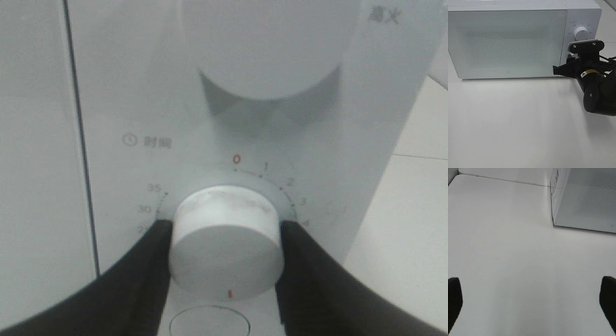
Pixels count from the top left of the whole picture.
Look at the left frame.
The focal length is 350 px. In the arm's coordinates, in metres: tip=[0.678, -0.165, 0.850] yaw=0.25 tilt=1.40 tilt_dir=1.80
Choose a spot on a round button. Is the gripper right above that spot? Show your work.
Round button: at (210, 326)
Going straight down, the gripper lands at: (225, 246)
Error right in the image: about 0.001 m
Error up in the image: about 0.006 m (as if seen from straight overhead; perspective puts the point's pixel below the landing spot)
Image right, in the arm's axes = (cos(yaw), sin(yaw)) = (cos(0.25), sin(0.25)) = (0.969, 0.247)
Image up, in the arm's axes = (-sin(yaw), cos(yaw)) = (-0.247, 0.969)
Move = error right * image right + error up * image up = 0.001 * (0.969, 0.247) + 0.006 * (-0.247, 0.969) = (-0.001, 0.006) m
Goal = tip + move = (0.678, -0.165) + (-0.001, 0.006) = (0.677, -0.159) m
Distance to move = sqrt((-0.001)^2 + 0.006^2) = 0.006 m
Lined up (within 0.02 m)? 0.006 < 0.02, so yes
